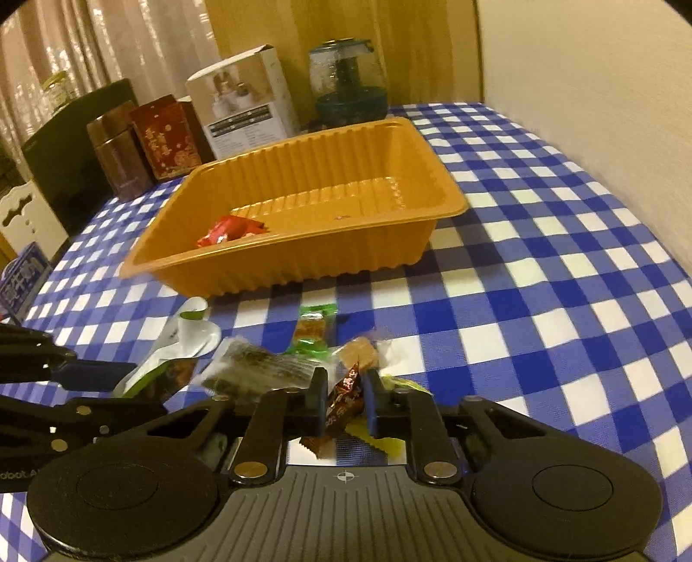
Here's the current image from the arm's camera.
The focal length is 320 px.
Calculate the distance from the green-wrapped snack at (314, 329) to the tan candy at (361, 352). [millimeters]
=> about 39 millimeters
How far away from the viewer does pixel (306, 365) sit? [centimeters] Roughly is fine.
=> about 19 centimeters
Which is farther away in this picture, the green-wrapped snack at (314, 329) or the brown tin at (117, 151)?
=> the brown tin
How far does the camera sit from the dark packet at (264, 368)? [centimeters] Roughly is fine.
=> about 19 centimeters
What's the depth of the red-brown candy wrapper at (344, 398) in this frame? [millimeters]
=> about 155 millimeters
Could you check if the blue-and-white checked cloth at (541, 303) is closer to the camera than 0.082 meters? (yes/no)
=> no
